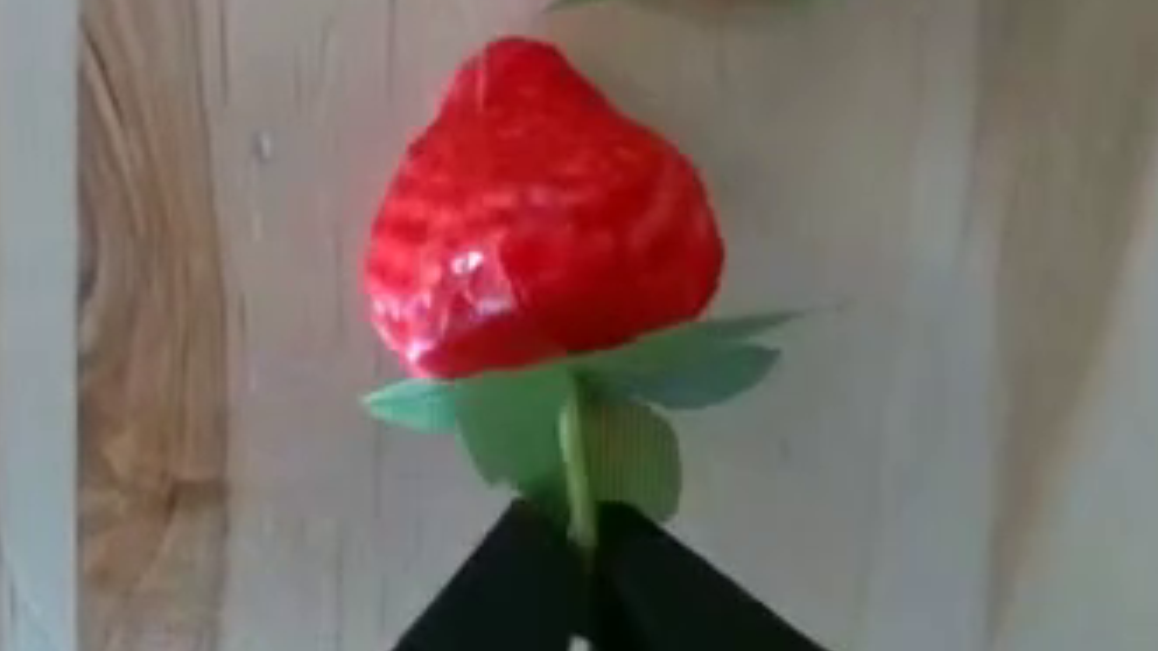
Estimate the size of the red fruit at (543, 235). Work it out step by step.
Actual span ≈ 3.0 cm
Edge pixels: (425, 377), (636, 124)
Apparent span = √((636 − 425)² + (377 − 124)²) = 329 px
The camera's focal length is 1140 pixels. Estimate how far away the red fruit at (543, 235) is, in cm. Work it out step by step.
Depth = focal length × actual span / apparent span = 1140 × 3.0 / 329 = 10.4 cm
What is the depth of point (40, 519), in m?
0.117
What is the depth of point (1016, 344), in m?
0.128
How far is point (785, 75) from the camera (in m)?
0.120
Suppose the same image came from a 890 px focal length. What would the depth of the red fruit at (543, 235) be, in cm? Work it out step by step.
Depth = focal length × actual span / apparent span = 890 × 3.0 / 329 = 8.1 cm
